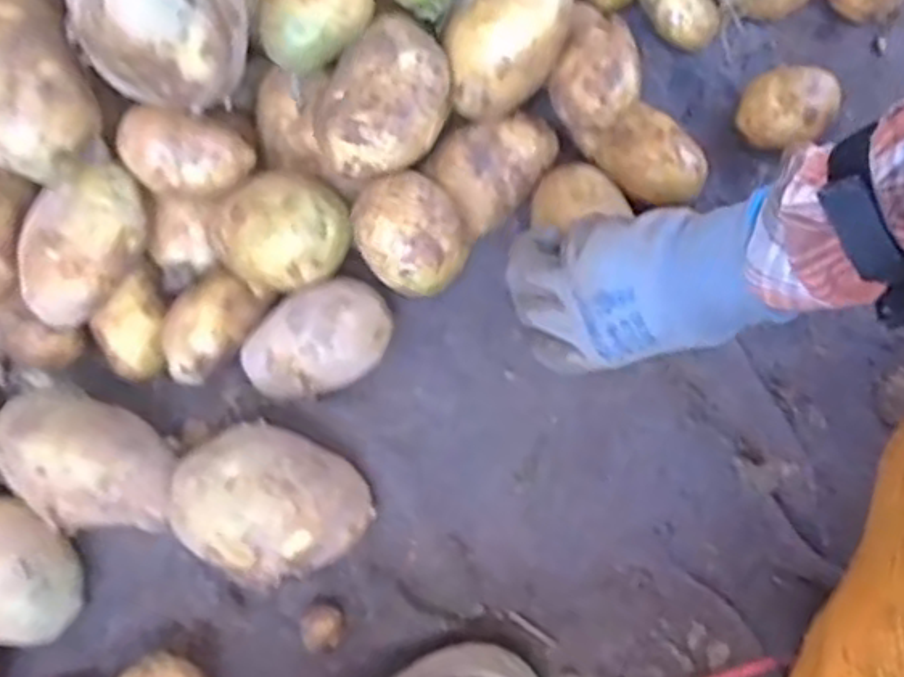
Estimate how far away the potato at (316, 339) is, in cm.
53.0
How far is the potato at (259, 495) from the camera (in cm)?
48.7
